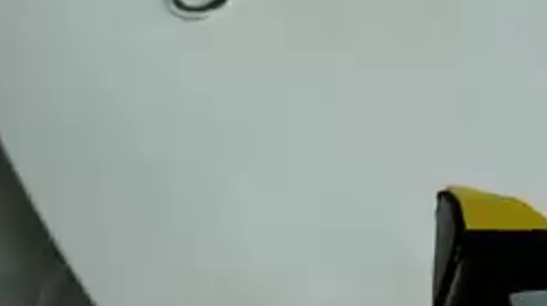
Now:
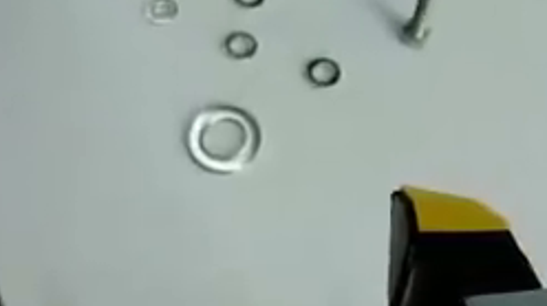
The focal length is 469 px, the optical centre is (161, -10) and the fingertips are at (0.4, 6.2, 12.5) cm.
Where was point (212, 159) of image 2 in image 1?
[190, 10]
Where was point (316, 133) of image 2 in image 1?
out of view
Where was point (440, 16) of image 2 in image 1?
out of view
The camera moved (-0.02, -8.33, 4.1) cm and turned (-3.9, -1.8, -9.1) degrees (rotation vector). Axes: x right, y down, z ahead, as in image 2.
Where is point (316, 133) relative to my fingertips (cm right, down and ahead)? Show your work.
Match in image 1: out of view, so can't triangulate
Depth ≈ 20.7 cm
Right of the camera ≈ 7.3 cm
Down from the camera ≈ 6.8 cm
Offset = (right, down, depth) − fingertips = (7.3, 6.8, 20.7) − (0.4, 6.2, 12.5) = (6.9, 0.6, 8.2) cm
Between the fingers? no
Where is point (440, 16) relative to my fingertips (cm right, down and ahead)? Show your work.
Match in image 1: out of view, so can't triangulate
Depth ≈ 23.5 cm
Right of the camera ≈ 16.0 cm
Down from the camera ≈ 1.5 cm
Offset = (right, down, depth) − fingertips = (16.0, 1.5, 23.5) − (0.4, 6.2, 12.5) = (15.6, -4.7, 11.0) cm
Between the fingers? no
